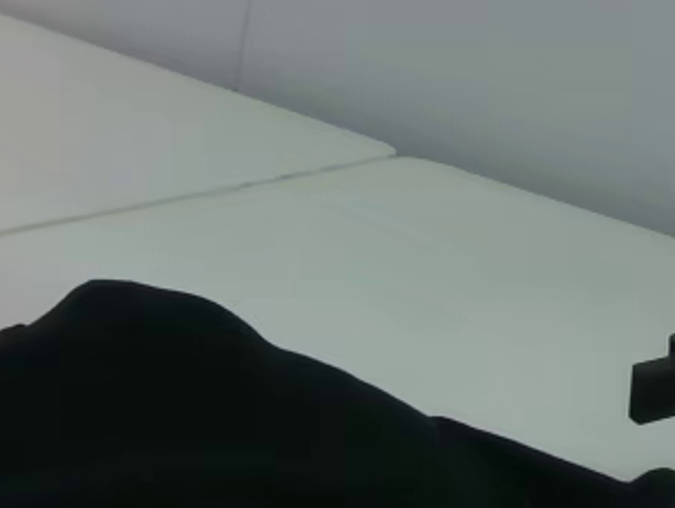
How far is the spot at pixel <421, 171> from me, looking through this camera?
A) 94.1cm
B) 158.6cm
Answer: A) 94.1cm
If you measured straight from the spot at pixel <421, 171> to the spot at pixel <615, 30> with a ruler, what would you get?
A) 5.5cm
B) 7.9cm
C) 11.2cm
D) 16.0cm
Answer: D) 16.0cm
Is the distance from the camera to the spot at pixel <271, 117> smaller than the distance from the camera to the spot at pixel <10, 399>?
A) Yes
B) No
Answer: B) No
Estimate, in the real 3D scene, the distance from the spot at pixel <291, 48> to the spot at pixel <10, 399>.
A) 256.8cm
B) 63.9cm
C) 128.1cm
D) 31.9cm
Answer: B) 63.9cm
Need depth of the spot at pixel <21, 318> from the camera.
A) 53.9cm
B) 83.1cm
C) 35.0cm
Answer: A) 53.9cm
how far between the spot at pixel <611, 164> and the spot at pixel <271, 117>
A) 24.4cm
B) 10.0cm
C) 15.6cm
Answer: A) 24.4cm
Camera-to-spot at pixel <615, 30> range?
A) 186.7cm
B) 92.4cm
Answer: B) 92.4cm
